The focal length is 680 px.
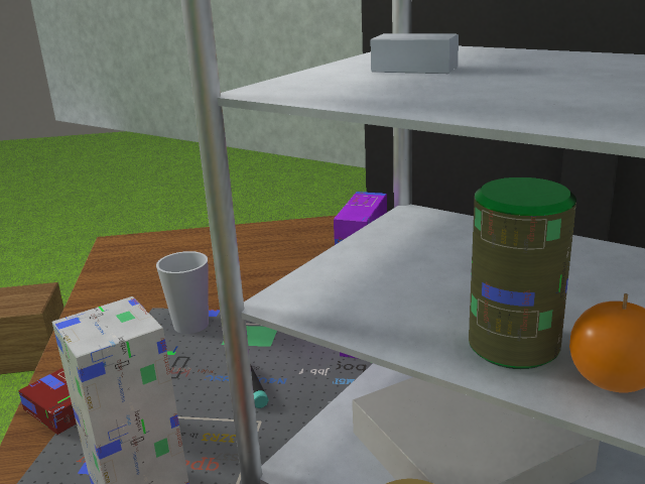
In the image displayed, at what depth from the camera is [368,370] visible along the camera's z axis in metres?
0.796

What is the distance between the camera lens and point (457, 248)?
0.667m

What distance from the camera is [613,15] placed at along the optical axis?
27.70 inches

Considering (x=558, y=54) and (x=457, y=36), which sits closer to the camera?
(x=457, y=36)

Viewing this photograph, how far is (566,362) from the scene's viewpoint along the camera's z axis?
481 mm

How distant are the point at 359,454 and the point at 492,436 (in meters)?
0.132

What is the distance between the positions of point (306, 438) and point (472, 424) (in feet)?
0.553

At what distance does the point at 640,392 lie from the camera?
44.5cm

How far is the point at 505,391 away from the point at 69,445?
0.477 meters

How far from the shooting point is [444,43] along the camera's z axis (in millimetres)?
536

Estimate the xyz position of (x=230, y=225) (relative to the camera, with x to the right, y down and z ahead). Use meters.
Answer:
(-0.073, -0.013, 0.540)

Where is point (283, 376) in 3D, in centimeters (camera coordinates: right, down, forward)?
(-4.6, 15.8, 80.5)

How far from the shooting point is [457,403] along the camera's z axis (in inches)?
26.14

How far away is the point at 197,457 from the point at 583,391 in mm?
397

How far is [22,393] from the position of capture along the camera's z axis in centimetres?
75.6

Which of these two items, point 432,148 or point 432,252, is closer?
point 432,252

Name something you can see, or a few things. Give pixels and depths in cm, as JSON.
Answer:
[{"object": "can", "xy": [520, 270], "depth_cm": 44.2}, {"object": "cup", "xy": [185, 289], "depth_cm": 87.3}, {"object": "box", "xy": [414, 53], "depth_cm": 54.9}]
